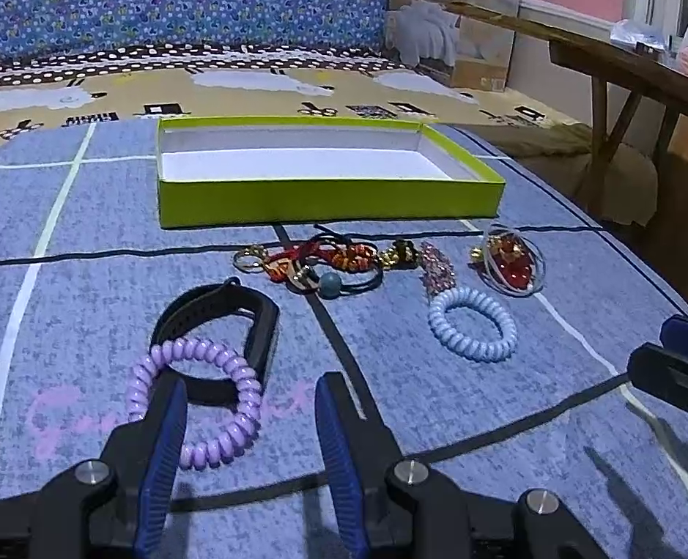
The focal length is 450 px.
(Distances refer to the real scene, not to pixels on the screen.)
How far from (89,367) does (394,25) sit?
1.636 meters

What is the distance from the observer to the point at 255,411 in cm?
16.4

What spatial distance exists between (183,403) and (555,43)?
0.703 m

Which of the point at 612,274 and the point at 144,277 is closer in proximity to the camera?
the point at 144,277

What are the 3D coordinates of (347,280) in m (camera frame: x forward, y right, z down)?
(0.262, 0.002, 0.000)

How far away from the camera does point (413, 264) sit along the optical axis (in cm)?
28.7

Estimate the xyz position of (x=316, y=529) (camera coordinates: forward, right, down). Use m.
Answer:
(0.135, -0.006, 0.083)

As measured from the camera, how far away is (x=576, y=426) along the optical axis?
192 mm

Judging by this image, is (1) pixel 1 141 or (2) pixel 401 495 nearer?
(2) pixel 401 495

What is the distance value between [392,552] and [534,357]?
0.190 metres

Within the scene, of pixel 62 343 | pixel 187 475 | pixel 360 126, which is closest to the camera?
pixel 187 475

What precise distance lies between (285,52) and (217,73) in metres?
0.374

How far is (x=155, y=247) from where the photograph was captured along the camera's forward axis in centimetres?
25.5

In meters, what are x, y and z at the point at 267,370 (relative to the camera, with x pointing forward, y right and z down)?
(0.192, -0.032, 0.040)

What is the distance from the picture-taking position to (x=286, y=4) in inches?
52.40

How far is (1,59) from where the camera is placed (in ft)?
3.198

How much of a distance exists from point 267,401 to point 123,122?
409mm

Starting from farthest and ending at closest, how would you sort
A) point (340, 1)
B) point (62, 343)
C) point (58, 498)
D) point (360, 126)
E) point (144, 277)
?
point (340, 1) → point (360, 126) → point (144, 277) → point (62, 343) → point (58, 498)

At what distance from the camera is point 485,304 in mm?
257

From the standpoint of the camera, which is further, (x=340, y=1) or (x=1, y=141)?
(x=340, y=1)

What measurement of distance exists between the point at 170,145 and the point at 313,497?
343mm

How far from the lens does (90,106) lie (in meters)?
0.708

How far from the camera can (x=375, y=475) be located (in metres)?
0.081
